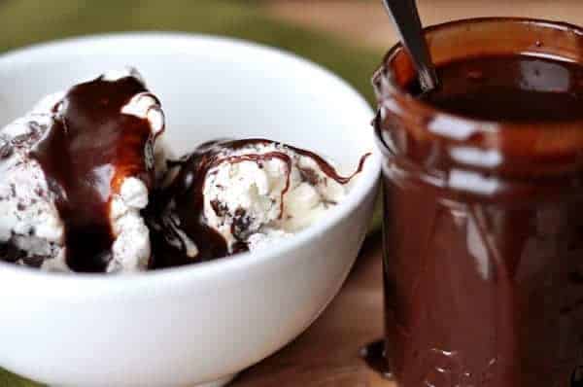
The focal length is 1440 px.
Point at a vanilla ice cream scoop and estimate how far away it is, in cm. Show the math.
Pixel: (240, 199)
Opposite edges: (151, 225), (364, 158)
Span in the image = √((364 - 151)² + (225 - 158)²) = 223 px
True span ≈ 6.2 cm
Depth = focal length · true span / span in the image = 1440 · 6.2 / 223 = 40.0 cm
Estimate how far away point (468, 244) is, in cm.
35.7
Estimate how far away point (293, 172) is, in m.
0.398
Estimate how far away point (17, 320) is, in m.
0.362
